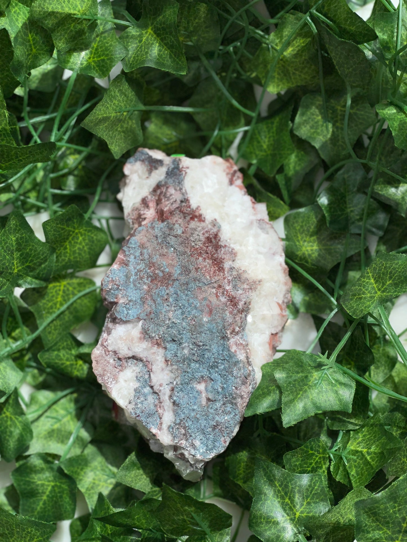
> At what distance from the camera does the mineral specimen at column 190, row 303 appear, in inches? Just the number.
16.2
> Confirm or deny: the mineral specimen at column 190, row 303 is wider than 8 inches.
No.
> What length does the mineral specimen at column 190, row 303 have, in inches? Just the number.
6.3
